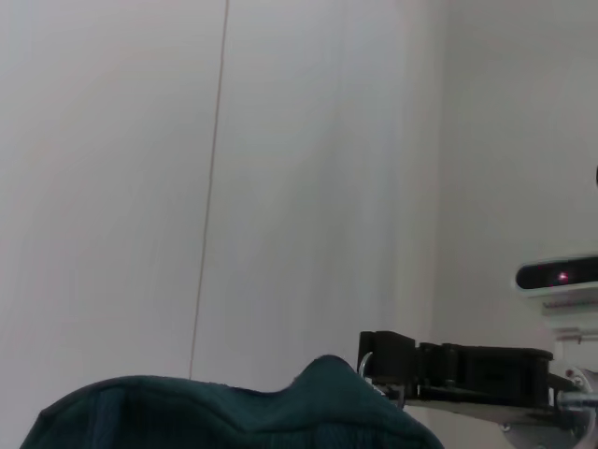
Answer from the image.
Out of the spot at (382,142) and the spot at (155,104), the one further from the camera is the spot at (382,142).
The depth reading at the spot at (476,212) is 1.658 meters.
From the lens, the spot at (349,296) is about 1.076 meters away.
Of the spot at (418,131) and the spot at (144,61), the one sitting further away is the spot at (418,131).
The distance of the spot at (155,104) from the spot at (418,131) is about 1.021 meters.
